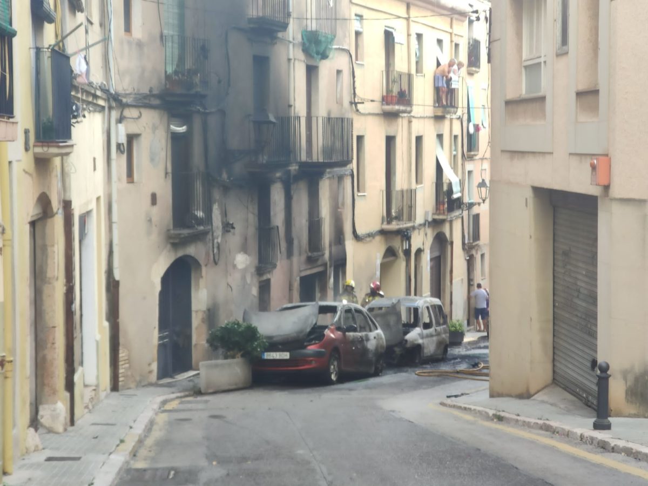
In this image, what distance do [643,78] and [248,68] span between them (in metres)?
15.5

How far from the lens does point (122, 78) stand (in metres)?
20.2

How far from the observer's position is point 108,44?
19.5m

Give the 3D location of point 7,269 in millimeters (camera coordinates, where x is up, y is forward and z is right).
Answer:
(-256, 10266, -3100)

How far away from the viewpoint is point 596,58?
13.5m

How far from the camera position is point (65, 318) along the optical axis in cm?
1388

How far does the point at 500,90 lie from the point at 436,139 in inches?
938

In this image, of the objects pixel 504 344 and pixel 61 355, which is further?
pixel 504 344

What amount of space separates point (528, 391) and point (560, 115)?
431 centimetres

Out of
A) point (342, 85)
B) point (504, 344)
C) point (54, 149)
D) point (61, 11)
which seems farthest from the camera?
point (342, 85)

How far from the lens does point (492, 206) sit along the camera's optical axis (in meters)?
17.5

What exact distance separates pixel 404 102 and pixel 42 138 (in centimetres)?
2488

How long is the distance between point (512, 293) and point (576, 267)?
2099 mm

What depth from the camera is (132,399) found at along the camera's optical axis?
1750 centimetres

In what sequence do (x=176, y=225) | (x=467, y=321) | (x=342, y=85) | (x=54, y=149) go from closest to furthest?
(x=54, y=149) → (x=176, y=225) → (x=342, y=85) → (x=467, y=321)

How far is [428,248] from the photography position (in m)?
40.1

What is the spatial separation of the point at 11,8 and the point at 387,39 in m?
25.9

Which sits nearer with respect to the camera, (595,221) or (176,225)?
(595,221)

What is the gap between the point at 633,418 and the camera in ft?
39.1

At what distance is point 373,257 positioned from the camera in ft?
115

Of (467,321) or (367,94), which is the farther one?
(467,321)

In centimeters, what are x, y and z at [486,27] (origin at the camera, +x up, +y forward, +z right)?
(927, 4506, 700)

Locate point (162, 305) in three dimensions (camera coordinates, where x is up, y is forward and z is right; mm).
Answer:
(-1340, 22344, -3446)
